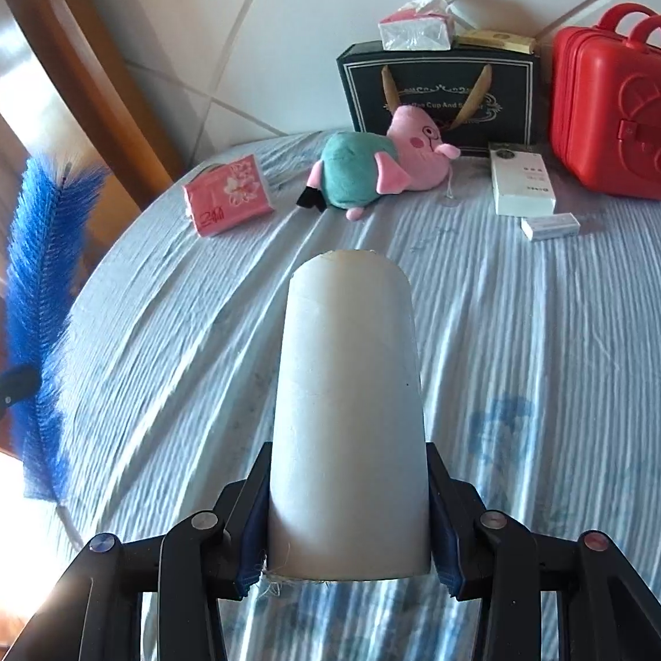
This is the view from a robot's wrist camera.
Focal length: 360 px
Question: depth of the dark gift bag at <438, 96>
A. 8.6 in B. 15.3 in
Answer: B

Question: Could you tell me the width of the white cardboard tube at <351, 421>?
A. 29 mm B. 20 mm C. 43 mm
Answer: C

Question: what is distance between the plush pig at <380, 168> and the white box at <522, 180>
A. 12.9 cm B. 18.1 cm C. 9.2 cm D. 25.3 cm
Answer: B

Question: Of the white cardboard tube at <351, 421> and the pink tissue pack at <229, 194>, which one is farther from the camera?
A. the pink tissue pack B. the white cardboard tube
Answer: A

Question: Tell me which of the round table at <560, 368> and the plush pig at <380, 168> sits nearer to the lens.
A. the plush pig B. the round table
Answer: B

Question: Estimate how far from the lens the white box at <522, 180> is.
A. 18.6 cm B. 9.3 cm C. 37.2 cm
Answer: C

